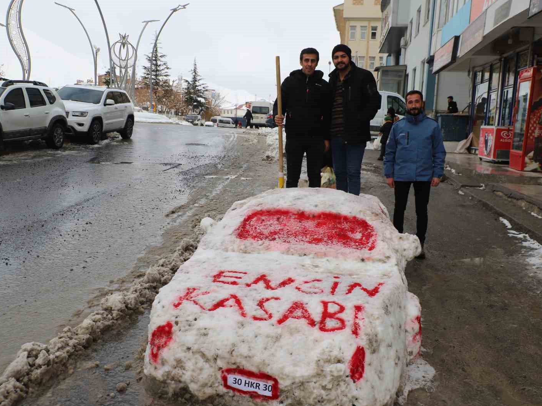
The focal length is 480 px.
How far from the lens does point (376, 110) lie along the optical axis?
5484 millimetres

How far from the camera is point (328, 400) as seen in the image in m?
2.04

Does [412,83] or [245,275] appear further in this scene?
[412,83]

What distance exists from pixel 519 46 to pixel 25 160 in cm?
1332

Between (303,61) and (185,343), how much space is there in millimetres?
4070

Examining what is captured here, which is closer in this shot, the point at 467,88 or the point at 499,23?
the point at 499,23

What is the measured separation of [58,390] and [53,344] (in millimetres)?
392

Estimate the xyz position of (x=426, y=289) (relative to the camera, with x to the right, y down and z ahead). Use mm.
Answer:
(1364, 757, 4131)

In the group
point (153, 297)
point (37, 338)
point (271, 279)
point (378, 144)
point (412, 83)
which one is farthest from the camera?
point (412, 83)

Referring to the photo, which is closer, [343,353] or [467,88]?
[343,353]

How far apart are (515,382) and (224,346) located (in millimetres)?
1746

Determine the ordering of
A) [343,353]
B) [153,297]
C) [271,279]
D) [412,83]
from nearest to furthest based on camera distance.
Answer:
1. [343,353]
2. [271,279]
3. [153,297]
4. [412,83]

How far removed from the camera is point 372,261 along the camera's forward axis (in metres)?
2.75

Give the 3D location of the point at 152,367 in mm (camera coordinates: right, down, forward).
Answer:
(-567, 792, 2295)

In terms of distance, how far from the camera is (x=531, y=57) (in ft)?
40.0

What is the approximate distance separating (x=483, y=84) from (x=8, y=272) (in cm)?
1717

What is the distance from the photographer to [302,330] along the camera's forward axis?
83.9 inches

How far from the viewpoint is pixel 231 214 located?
329 centimetres

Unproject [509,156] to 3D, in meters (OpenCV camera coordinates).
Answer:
(6.33, -1.24, 12.52)

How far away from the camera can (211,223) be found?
346 cm

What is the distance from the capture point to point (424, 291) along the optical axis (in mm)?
4093

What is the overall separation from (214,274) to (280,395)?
77 centimetres

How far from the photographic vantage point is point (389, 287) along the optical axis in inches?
96.3
